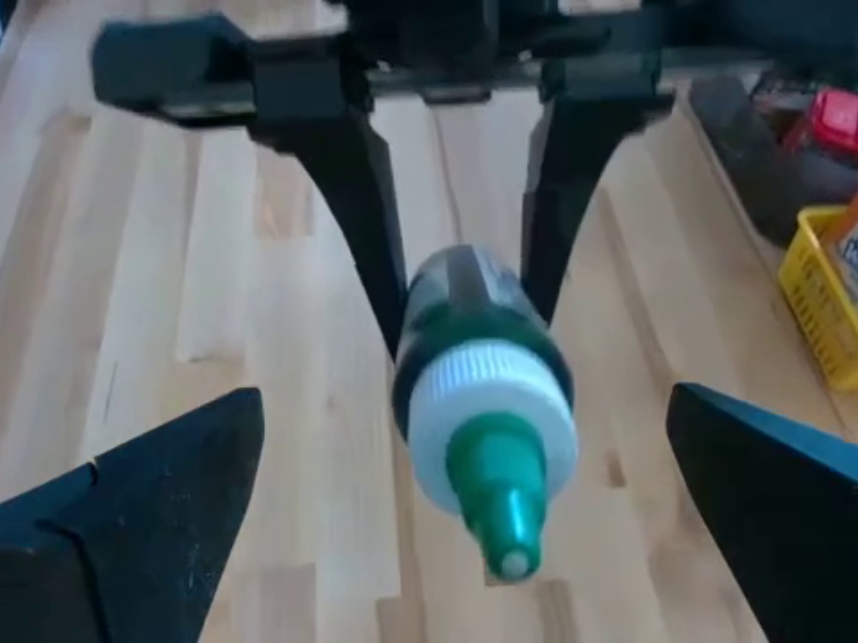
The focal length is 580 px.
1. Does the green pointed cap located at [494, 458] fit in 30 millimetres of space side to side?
Yes
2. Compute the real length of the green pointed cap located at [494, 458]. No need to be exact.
around 24 millimetres
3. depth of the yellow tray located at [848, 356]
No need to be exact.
About 333 millimetres.
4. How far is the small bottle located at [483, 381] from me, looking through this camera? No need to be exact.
Looks like 91 millimetres.
